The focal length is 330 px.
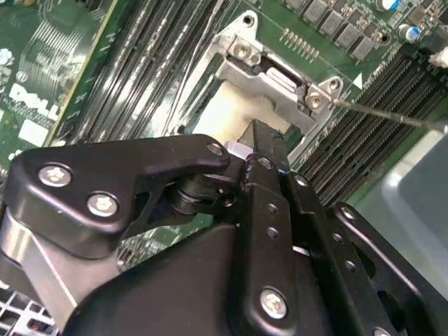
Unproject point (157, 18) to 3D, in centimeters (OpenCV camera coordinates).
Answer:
(-3.2, -7.3, 16.0)

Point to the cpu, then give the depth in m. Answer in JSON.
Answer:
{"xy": [220, 115], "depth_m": 0.176}

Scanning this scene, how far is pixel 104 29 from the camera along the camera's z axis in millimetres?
136

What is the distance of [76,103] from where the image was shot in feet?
0.535

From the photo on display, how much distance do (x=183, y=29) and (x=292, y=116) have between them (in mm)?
70

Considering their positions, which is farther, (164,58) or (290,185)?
(164,58)

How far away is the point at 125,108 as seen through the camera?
0.182 m

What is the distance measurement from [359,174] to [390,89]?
53mm

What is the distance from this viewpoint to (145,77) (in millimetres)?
174

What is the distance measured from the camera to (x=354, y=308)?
6.9cm

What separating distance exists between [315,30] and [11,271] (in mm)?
158

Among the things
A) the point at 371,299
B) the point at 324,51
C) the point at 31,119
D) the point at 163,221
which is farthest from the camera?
the point at 31,119

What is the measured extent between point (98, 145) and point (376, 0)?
5.79 inches

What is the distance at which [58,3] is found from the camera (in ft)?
0.525

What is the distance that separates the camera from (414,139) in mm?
190

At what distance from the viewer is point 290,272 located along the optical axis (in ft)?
0.237

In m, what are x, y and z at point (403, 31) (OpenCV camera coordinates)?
(0.090, -0.069, 0.160)

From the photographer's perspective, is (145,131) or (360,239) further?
(145,131)
